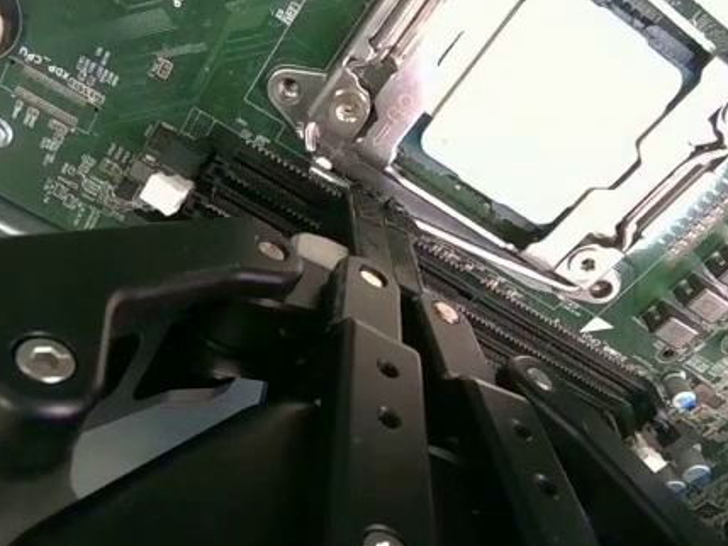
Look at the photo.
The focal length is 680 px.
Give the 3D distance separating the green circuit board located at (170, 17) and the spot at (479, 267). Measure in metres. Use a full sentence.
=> Taking depth into account, the green circuit board located at (170, 17) and the spot at (479, 267) are 0.093 metres apart.
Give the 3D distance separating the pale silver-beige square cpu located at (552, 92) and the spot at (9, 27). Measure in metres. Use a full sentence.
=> Taking depth into account, the pale silver-beige square cpu located at (552, 92) and the spot at (9, 27) are 0.113 metres apart.
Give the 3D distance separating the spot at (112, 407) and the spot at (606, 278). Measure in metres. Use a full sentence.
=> Taking depth into account, the spot at (112, 407) and the spot at (606, 278) are 0.128 metres apart.
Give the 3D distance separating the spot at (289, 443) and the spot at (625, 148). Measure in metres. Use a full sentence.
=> Taking depth into account, the spot at (289, 443) and the spot at (625, 148) are 0.105 metres apart.
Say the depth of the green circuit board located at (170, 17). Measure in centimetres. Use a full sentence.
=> Seen from the camera, the green circuit board located at (170, 17) lies at a depth of 13.7 centimetres.
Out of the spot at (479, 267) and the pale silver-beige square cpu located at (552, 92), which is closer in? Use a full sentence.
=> Depth-wise, of the spot at (479, 267) and the pale silver-beige square cpu located at (552, 92), the nearer is the pale silver-beige square cpu located at (552, 92).
